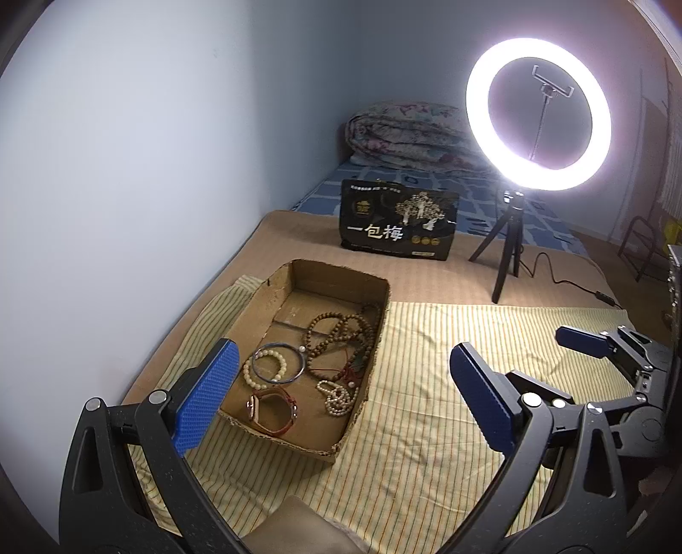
The Euclidean distance from the red-strapped watch at (273, 411) to the open cardboard box at (341, 279) measures twenty-two centimetres.
From where the picture was taken, the red-strapped watch at (273, 411) is about twenty-seven centimetres away.
The distance from the camera to the open cardboard box at (341, 279) is forty centimetres.
The distance from the camera to the small black tripod at (507, 252) is forty-one centimetres.
In this image, the depth of the spot at pixel (264, 78) is roughly forty-nine centimetres.
The distance between the lens and the folded quilt at (409, 137) is one hundred three centimetres.
Along the camera's viewing axis, the black snack bag at (399, 226) is fifty-one centimetres out.
